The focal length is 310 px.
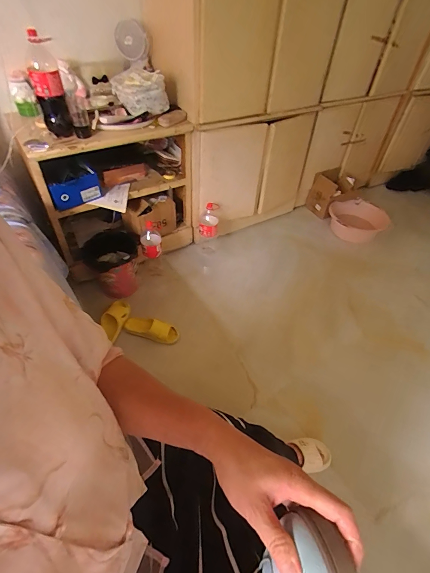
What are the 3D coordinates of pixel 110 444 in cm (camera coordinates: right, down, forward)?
(-11.2, 17.0, 33.0)

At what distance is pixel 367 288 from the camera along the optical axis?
5.862ft

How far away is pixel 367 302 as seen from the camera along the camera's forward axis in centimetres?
174.9

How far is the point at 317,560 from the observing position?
25.9cm

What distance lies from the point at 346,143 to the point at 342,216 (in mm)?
455

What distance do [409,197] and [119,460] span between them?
2.570m

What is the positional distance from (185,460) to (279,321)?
3.976ft

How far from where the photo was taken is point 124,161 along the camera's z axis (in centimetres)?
144.1

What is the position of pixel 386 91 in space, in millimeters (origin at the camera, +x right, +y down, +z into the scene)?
(1030, -1171, 1841)

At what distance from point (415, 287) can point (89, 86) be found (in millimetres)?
1964

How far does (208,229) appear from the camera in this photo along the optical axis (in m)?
1.682

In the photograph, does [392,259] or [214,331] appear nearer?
[214,331]

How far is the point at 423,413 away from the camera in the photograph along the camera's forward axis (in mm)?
1284

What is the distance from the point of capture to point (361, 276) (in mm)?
1817

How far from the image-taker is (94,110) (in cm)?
123.0

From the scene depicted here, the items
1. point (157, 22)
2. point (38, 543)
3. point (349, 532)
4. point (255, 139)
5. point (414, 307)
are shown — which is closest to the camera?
point (38, 543)

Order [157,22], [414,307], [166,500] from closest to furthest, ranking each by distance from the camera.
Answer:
[166,500] < [157,22] < [414,307]

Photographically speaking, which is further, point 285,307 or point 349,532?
point 285,307

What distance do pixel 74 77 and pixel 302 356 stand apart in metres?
1.604

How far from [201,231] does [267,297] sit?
54.1cm

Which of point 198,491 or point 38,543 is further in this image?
point 198,491

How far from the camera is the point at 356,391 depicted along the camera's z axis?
1.357 m

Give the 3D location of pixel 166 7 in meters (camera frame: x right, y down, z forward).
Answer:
(-0.183, -1.050, 1.154)
